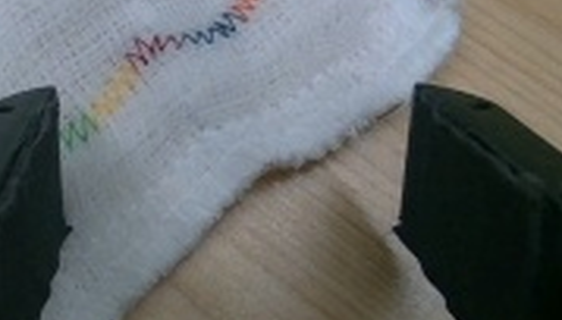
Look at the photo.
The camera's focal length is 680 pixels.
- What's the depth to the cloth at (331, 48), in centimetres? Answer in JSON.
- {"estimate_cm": 12.8}
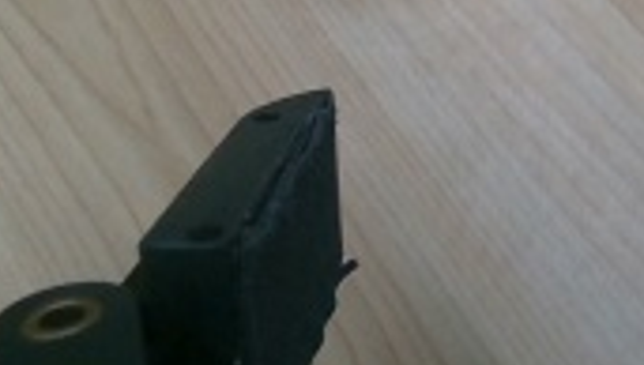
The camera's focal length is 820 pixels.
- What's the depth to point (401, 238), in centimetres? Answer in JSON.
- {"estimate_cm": 15.2}
